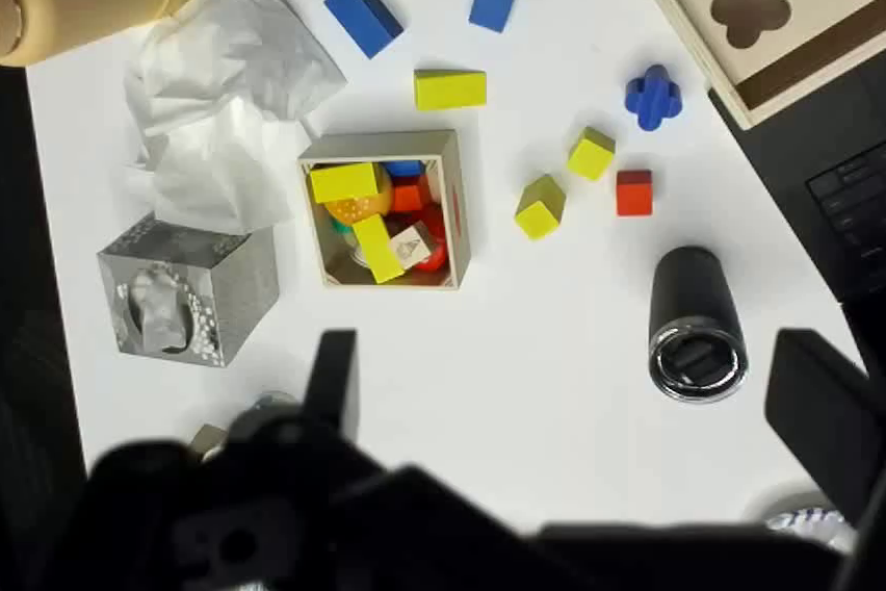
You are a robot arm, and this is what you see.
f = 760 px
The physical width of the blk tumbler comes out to 6.4 cm.
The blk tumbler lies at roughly 59.2 cm from the camera.
